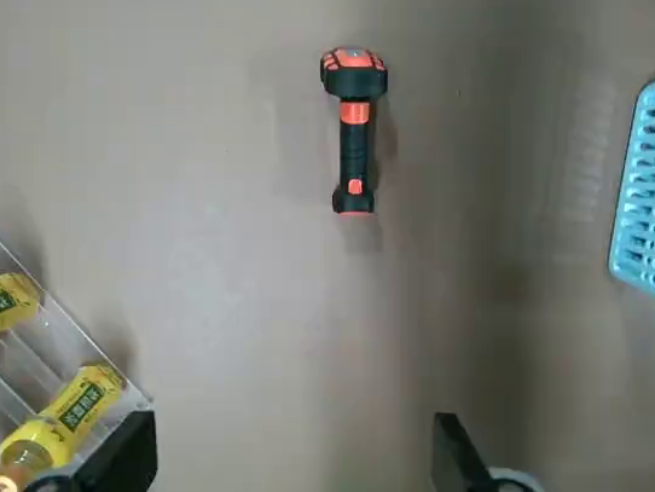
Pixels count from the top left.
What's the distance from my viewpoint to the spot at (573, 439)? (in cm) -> The spot at (573, 439) sits about 68.7 cm away.
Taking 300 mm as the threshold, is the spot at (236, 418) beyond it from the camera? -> yes
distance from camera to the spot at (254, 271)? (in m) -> 0.619 m from the camera.
